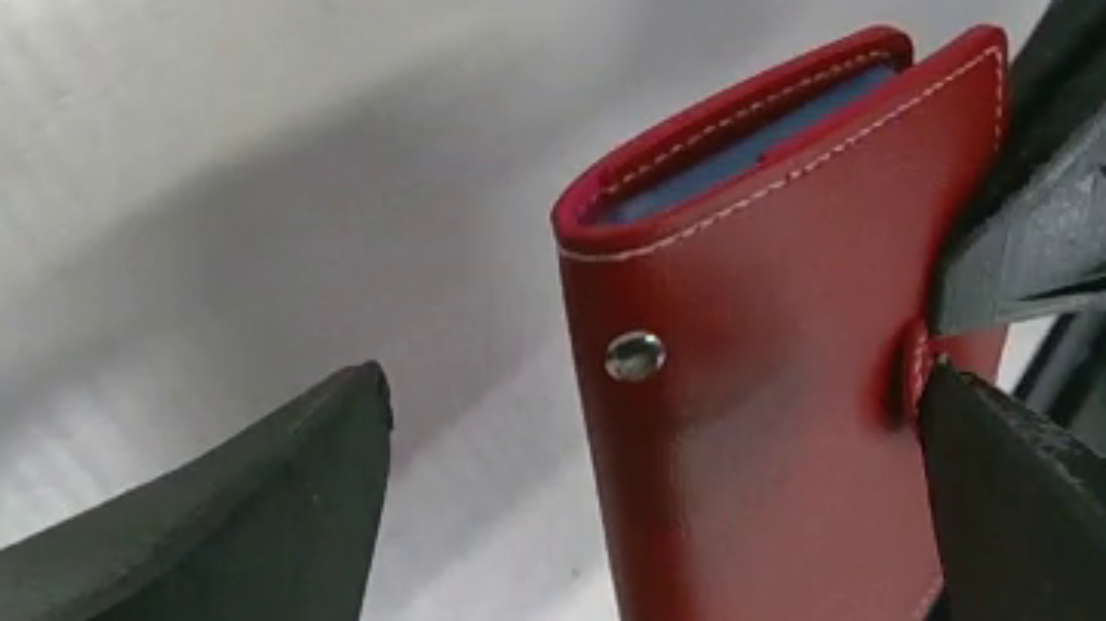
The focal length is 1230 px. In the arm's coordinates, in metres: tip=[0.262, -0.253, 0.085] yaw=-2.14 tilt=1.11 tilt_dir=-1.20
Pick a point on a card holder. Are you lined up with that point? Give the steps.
Card holder: pixel (766, 422)
Spot straight below the gripper: (640, 400)
Offset right in the picture ≈ 0.014 m
Offset up in the picture ≈ -0.004 m
Picture right, in the arm's axes = (cos(yaw), sin(yaw)) = (cos(-2.14), sin(-2.14)) = (-0.539, -0.842)
Picture up, in the arm's axes = (-sin(yaw), cos(yaw)) = (0.842, -0.539)
Move = offset right × picture right + offset up × picture up = 0.014 × (-0.539, -0.842) + (-0.004) × (0.842, -0.539) = (-0.011, -0.010) m
Goal = tip + move = (0.262, -0.253) + (-0.011, -0.010) = (0.251, -0.263) m
Length of the move = √((-0.011)² + (-0.010)²) = 0.015 m
Lined up (within 0.02 m)? 0.015 < 0.02, so yes
